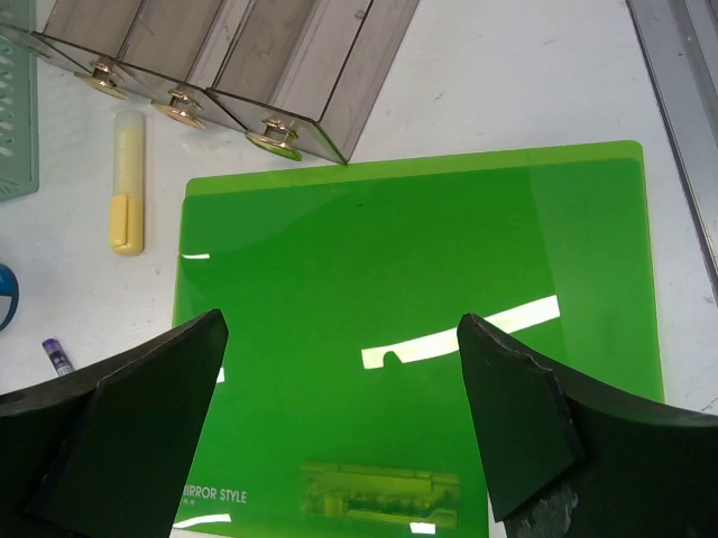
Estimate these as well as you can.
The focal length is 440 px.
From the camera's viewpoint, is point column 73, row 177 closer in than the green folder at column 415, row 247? no
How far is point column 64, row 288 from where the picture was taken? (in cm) It's 35.8 centimetres away.
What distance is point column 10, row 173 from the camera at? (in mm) Looks like 359 millimetres.
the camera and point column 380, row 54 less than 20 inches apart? yes
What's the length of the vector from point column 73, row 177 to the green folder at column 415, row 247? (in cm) Somewhere around 30.2 centimetres.
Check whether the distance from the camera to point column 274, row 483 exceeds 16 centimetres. yes
